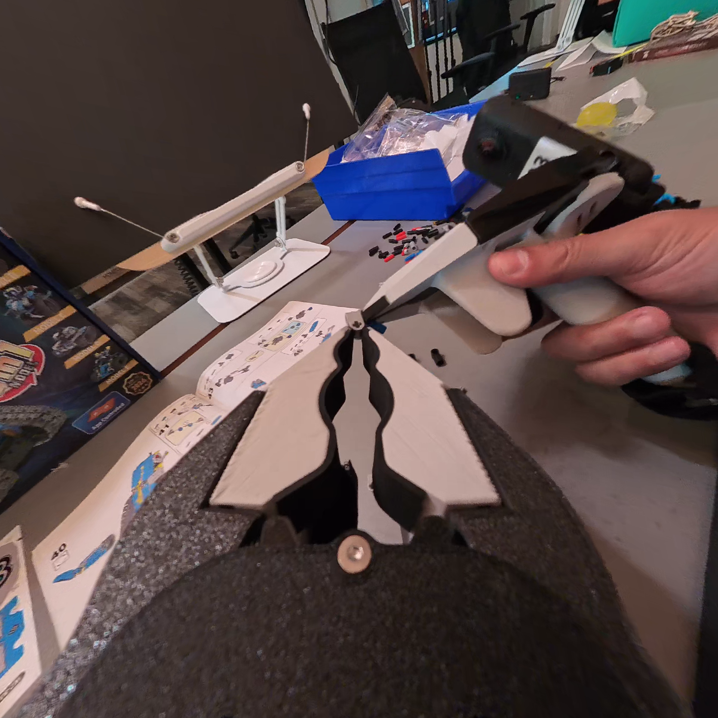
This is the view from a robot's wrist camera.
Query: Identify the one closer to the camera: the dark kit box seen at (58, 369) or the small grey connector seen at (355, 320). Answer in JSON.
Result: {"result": "small grey connector"}
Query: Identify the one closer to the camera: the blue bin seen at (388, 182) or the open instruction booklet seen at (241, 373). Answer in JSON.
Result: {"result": "open instruction booklet"}
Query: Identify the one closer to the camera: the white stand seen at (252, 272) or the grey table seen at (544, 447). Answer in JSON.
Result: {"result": "grey table"}
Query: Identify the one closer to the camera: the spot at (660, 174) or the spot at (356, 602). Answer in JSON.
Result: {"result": "spot at (356, 602)"}
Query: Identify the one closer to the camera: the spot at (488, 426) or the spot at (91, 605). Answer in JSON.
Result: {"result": "spot at (91, 605)"}
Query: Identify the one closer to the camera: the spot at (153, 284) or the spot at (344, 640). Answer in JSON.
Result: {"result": "spot at (344, 640)"}
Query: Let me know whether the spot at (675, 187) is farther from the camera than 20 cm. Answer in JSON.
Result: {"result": true}
